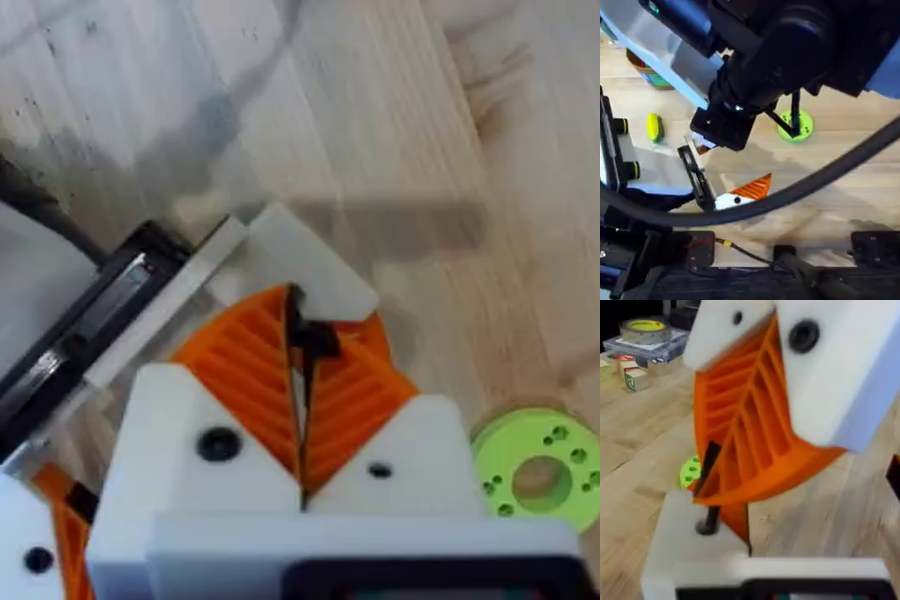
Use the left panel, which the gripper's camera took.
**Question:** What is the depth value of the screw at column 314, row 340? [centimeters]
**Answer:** About 17.9 cm

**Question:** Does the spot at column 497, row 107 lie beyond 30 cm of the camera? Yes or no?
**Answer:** Yes

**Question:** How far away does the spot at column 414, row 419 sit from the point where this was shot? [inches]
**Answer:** About 6.3 in

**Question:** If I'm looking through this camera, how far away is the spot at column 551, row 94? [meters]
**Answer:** About 0.371 m

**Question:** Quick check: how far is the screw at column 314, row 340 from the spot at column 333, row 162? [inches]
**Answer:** About 8.7 in

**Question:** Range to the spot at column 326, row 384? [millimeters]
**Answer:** About 170 mm

